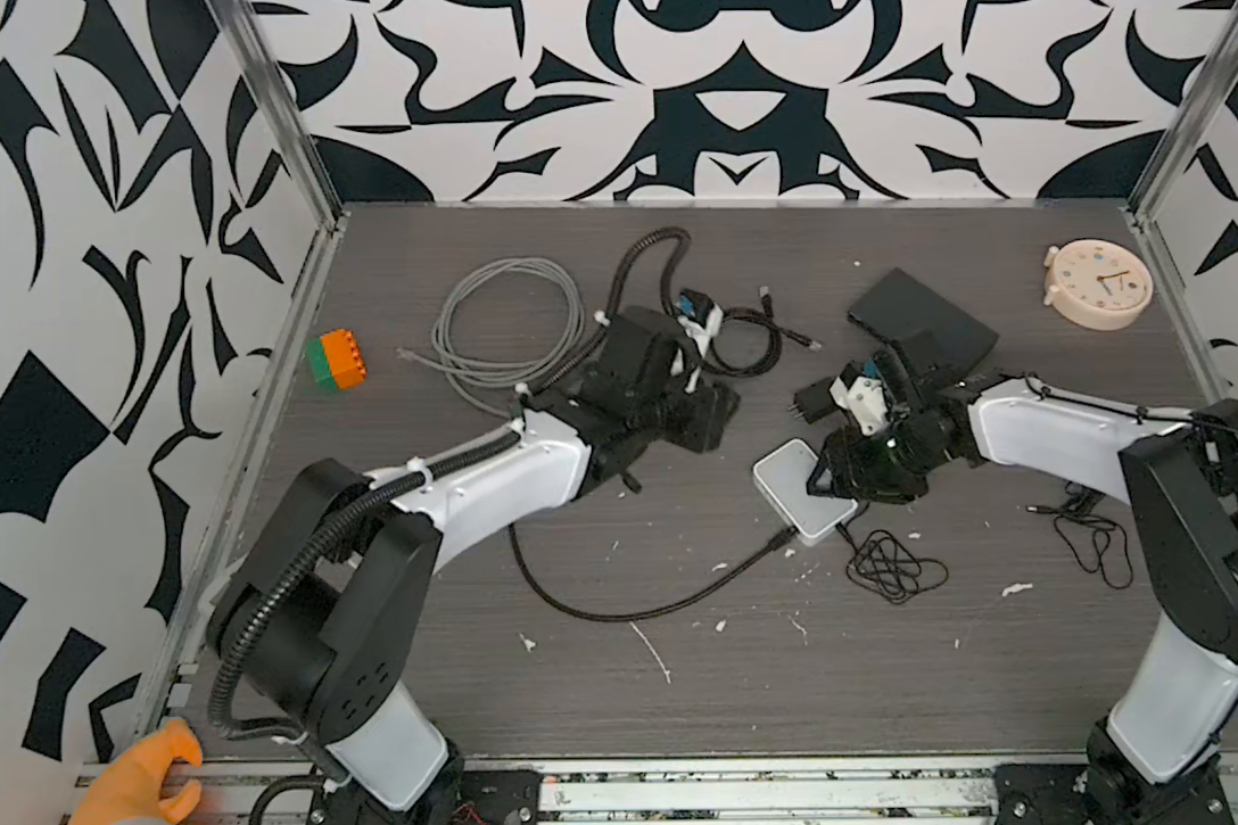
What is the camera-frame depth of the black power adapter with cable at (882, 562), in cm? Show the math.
True span: about 11.1 cm
Edge pixels: (834, 534), (931, 590)
Span in the image = sqrt((931 - 834)^2 + (590 - 534)^2) = 112 px
Focal length: about 860 px
Distance = focal length * true span / span in the image = 860 * 11.1 / 112 = 85.2 cm
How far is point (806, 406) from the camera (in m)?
1.014
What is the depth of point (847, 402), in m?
0.919
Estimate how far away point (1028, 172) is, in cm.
125.8
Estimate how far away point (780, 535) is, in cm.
91.6
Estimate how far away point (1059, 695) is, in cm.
83.4
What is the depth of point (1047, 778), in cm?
77.7
